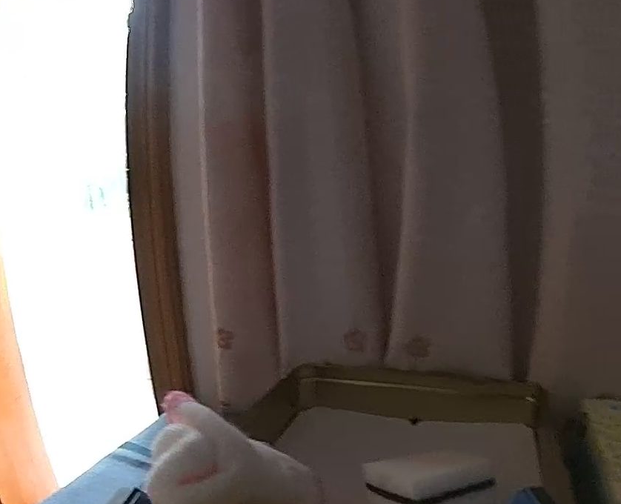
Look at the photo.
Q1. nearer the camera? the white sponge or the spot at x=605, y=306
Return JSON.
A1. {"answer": "white sponge"}

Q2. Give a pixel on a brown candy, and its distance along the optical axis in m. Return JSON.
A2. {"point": null, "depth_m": null}

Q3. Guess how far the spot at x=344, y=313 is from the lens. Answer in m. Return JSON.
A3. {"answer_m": 0.342}

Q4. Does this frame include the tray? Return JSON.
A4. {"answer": true}

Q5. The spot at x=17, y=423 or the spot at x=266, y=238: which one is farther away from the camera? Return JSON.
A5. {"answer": "spot at x=17, y=423"}

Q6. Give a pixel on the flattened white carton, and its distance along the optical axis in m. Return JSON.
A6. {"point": null, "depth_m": null}

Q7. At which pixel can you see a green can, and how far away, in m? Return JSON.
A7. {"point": null, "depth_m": null}

